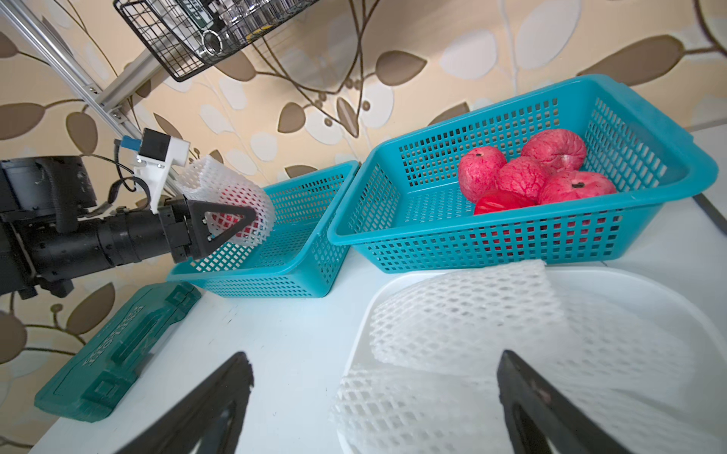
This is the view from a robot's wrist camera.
1. From the camera's view, which way should the gripper move to reach the netted apple located at (225, 188): left or right? Format: JSON
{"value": "left"}
2. Is the gripper's horizontal pixel coordinate smaller or larger than the netted apple located at (225, 188)'s, when x is measured from the right edge of the camera image? Format: JSON
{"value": "smaller"}
3. Once the photo is flipped top to bottom, which side of the frame holds the white tray located at (668, 299), right or left? Format: JSON
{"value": "right"}
4. Say someone nudges the white tray located at (668, 299) straight toward the middle of the picture. Would it slide right or left? Format: JSON
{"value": "left"}
